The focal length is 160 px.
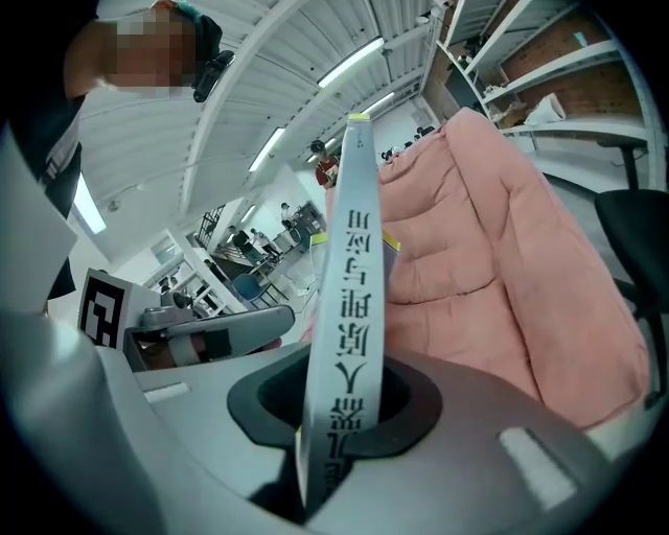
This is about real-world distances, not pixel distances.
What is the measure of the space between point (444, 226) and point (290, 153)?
5083 millimetres

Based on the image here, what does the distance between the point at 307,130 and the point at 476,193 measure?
4.637 m

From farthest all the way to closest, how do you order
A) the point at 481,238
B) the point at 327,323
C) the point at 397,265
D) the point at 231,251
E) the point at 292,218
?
the point at 231,251, the point at 292,218, the point at 397,265, the point at 481,238, the point at 327,323

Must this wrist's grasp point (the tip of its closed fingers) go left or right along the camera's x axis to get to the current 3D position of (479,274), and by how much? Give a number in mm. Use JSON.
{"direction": "right", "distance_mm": 386}

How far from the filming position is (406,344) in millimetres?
396

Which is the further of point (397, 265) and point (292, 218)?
point (292, 218)

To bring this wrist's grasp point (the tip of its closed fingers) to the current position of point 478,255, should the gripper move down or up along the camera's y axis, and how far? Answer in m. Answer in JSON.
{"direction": "up", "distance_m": 0.074}

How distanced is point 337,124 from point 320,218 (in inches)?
117.93

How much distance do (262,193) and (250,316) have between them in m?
5.890

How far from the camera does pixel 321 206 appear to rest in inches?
188.45

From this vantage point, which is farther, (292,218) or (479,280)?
(292,218)

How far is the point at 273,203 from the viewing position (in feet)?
16.223

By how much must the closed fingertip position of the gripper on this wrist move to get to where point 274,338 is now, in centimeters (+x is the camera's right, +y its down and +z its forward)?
(-4.9, 1.3, 1.9)

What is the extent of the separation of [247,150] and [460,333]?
411.0 cm

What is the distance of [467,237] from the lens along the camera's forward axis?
0.368 meters

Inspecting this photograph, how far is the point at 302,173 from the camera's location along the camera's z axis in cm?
450.3

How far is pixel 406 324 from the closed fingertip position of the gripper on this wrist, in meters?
0.415

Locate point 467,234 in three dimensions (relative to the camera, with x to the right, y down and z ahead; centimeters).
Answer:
(36.4, -8.0, 36.7)

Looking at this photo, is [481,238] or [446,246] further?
[446,246]

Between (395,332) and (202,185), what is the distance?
4083mm

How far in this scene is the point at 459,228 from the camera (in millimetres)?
385

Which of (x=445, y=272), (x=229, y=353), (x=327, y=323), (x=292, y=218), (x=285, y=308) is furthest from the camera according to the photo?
(x=292, y=218)

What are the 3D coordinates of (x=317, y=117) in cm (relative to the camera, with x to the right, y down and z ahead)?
(-51.5, -355.6, 301.8)

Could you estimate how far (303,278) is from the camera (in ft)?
9.531

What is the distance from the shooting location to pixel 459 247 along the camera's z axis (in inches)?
15.36

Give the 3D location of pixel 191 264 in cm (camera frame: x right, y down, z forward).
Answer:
(-292.7, 3.6, 248.2)

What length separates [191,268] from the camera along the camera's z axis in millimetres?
2551
